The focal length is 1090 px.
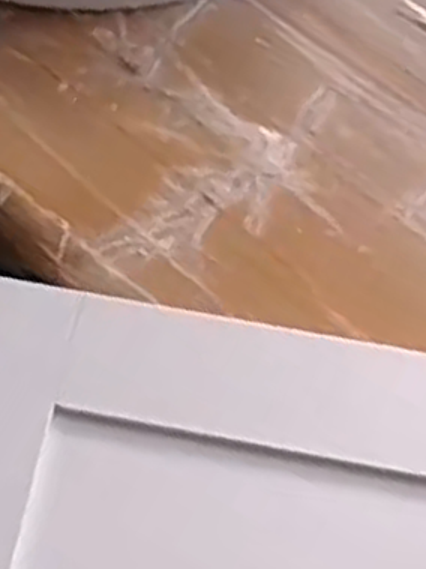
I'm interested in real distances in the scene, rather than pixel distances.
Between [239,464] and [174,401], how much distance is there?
0.114 ft

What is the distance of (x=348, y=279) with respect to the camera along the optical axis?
1.403 feet

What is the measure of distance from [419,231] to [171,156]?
0.343 feet

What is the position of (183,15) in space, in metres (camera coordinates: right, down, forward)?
(-0.013, -0.119, 0.477)

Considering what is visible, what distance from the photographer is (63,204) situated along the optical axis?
17.19 inches

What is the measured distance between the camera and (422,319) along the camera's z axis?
0.422 meters

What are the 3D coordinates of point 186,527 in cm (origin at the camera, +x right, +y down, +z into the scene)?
(-0.9, 8.6, 40.5)

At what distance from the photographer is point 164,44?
1.539 ft

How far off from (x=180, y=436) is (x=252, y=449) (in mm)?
27

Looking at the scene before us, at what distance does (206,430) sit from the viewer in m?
0.403

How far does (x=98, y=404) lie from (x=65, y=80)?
0.145 m

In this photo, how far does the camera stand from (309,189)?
0.443m

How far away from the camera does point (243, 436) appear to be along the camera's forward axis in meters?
0.402

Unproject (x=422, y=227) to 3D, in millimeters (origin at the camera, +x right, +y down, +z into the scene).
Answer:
(84, -23, 438)

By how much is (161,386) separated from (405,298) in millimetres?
102

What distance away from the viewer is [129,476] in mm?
401

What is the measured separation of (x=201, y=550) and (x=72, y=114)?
0.180m

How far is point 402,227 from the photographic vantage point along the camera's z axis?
1.436 ft
